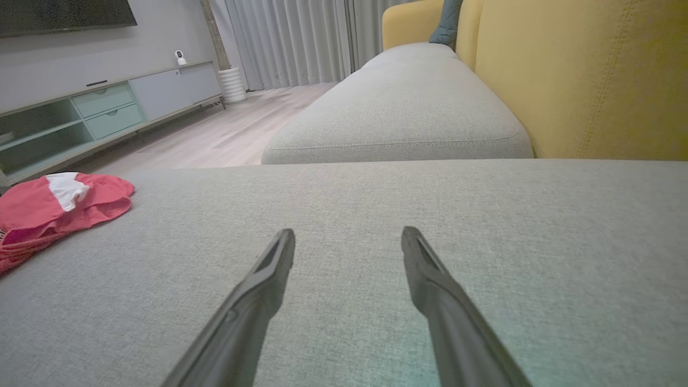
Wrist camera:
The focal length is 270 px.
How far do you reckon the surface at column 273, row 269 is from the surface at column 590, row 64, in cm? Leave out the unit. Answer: 49.5
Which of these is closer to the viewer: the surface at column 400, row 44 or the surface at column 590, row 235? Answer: surface at column 590, row 235
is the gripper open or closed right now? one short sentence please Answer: the gripper is open.
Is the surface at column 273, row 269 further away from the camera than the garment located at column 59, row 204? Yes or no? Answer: No.
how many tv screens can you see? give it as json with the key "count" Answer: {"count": 1}
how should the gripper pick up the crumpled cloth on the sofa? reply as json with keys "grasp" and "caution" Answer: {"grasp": "pinch a raised fold of the fabric and lift slowly", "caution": "avoid catching the sofa cover between the fingers"}
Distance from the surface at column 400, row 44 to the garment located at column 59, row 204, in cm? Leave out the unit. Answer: 269.9
